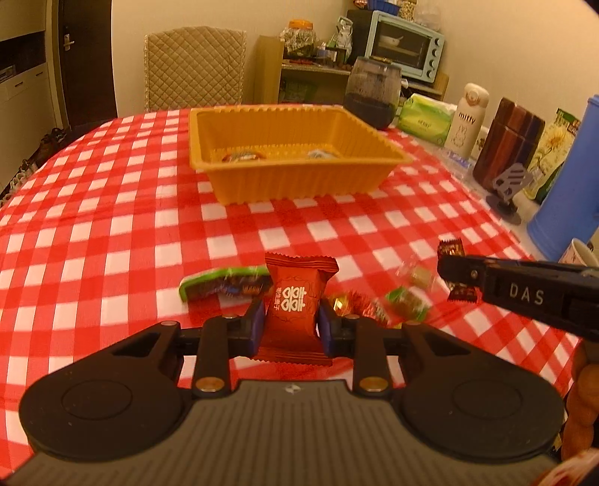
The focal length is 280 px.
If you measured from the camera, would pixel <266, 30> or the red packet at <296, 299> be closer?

the red packet at <296, 299>

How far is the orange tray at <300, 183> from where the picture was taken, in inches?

12.7 inches

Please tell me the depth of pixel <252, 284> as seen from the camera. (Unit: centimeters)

22.2 centimeters

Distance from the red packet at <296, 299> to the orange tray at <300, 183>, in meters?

0.207 meters

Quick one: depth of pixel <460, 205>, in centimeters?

39.8 centimeters

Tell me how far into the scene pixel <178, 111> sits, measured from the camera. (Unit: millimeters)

561 millimeters

